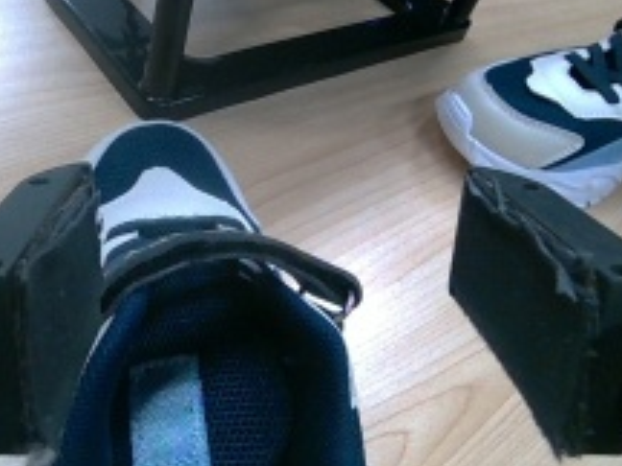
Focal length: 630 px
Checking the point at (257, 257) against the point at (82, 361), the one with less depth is the point at (82, 361).
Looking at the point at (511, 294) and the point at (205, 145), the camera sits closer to the point at (511, 294).
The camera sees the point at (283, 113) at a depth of 341 mm.
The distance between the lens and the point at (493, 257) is 98 mm.
